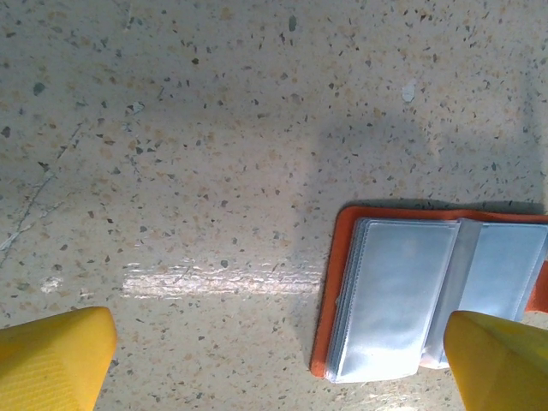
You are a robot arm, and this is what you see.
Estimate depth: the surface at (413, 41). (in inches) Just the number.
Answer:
5.9
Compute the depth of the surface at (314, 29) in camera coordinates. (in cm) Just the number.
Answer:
13.5
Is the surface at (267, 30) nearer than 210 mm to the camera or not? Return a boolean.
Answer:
true
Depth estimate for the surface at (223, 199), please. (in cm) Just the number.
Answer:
14.4
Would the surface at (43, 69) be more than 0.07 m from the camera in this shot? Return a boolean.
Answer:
true
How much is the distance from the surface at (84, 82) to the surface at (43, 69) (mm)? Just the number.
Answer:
13
